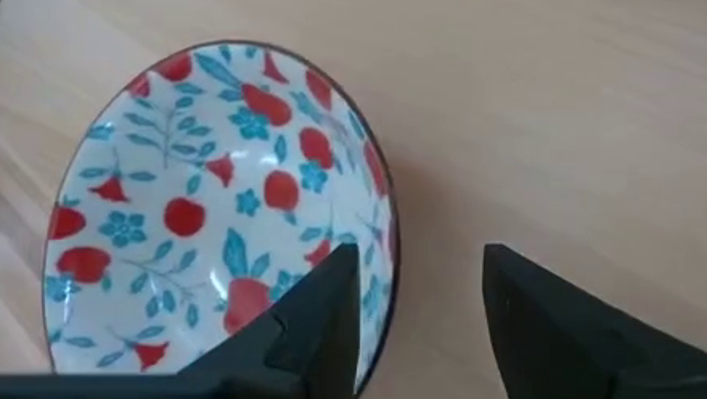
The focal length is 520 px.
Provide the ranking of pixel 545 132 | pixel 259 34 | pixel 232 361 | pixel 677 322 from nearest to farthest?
pixel 232 361
pixel 677 322
pixel 545 132
pixel 259 34

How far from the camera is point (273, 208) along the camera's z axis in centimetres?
16.6

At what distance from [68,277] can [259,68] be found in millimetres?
88

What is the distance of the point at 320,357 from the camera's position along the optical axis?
0.07m

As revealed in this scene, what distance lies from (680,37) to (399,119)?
0.09 meters

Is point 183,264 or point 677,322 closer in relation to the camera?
point 677,322

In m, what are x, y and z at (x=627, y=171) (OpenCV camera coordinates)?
(0.078, -0.008, 0.144)

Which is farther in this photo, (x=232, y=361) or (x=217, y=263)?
(x=217, y=263)

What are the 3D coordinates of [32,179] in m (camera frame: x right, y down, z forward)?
(-0.162, -0.010, 0.266)

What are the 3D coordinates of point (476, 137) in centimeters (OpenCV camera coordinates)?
(4.0, -2.0, 16.5)

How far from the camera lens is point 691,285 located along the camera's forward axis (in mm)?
134

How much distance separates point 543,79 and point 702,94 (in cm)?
4.3

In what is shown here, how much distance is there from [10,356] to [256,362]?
1.730ft

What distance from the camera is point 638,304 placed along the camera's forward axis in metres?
0.14

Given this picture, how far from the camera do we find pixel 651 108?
14.3 centimetres

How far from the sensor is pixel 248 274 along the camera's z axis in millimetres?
166

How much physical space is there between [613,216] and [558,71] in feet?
0.15

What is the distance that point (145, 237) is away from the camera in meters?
0.17

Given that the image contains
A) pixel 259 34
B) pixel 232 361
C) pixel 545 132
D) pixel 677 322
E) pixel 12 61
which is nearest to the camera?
pixel 232 361

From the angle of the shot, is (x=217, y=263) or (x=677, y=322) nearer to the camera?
(x=677, y=322)

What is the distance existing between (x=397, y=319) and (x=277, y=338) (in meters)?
0.11

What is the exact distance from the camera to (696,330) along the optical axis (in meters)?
0.13

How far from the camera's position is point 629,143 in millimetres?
145
